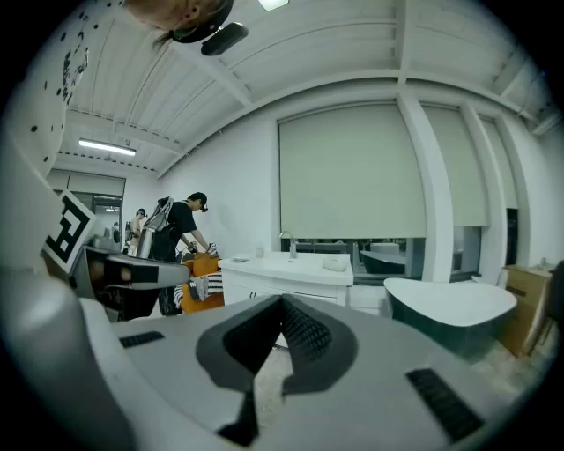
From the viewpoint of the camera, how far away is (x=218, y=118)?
1617 millimetres

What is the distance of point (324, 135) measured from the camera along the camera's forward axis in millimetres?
1331

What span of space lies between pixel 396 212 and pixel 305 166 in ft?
3.53

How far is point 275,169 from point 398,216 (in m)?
1.41

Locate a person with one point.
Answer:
(181, 232)

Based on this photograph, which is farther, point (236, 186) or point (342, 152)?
point (236, 186)

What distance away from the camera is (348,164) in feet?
4.06

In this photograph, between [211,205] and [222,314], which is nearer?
[222,314]

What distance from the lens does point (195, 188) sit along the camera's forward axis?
2026mm

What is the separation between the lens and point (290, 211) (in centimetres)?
150.6

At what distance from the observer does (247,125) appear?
1.58 metres

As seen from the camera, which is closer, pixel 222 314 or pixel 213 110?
pixel 222 314

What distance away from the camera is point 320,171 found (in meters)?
1.36

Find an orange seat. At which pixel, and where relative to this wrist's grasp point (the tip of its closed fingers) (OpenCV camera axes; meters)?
[204, 302], offset (-0.779, 0.710, 0.996)

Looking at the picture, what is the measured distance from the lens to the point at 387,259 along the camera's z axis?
1536mm

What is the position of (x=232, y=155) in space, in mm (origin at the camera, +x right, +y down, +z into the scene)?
(-725, -999, 1671)

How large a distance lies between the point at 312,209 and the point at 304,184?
0.30 meters

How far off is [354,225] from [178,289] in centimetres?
189.1

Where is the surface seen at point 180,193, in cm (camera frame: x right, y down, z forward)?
(-212.7, -67.7, 228.2)
